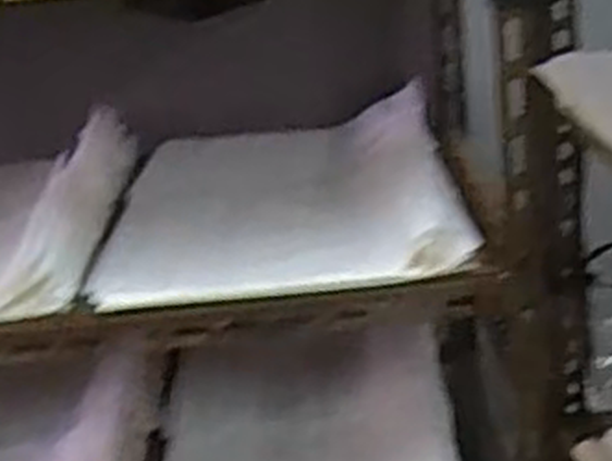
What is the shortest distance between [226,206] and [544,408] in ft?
1.453

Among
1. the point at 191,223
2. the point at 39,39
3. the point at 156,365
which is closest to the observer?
the point at 191,223

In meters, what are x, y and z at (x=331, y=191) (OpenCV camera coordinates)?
(0.031, -0.045, 1.265)

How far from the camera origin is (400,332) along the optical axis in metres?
1.470

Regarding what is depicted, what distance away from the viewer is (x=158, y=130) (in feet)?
4.980

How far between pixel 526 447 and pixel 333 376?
387 millimetres

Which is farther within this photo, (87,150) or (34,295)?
(87,150)

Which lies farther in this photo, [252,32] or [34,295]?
[252,32]

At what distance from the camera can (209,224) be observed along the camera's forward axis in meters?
1.205

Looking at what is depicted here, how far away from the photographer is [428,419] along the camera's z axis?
1254mm

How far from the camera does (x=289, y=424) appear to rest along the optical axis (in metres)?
1.344

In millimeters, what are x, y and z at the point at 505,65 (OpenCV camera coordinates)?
(172, -141, 929)

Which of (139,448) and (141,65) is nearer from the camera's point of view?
(139,448)

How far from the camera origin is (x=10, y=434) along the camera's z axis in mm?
1436

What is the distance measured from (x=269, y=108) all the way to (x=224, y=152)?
14.0cm

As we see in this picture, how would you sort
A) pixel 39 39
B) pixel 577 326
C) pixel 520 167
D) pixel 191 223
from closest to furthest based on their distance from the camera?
pixel 520 167, pixel 577 326, pixel 191 223, pixel 39 39

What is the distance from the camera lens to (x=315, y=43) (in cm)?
155.2

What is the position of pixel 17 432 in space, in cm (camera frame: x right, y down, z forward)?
(-38.9, 27.2, 143.6)

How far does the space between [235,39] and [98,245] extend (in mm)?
491

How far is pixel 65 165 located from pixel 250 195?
0.734 ft

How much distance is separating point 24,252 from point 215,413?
0.431m

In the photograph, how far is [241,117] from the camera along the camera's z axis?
156.8 cm

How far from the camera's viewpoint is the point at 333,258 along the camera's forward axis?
105.0cm
